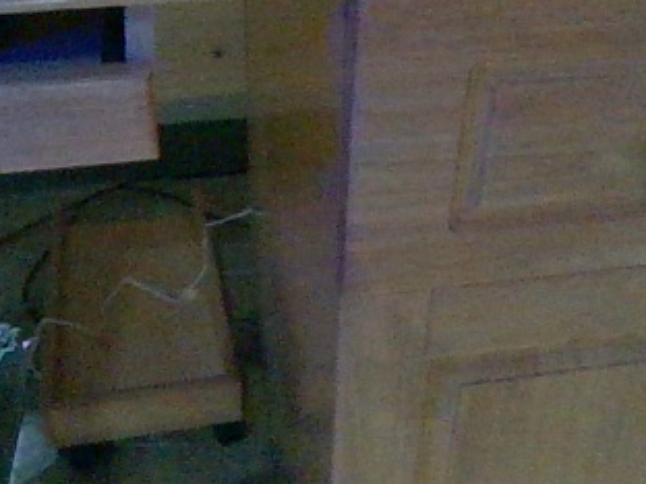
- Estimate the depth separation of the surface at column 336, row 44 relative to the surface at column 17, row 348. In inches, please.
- 13 in
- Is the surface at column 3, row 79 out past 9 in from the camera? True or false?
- true
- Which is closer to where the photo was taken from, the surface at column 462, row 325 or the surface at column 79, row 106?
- the surface at column 79, row 106
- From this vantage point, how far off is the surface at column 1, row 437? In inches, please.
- 4 in
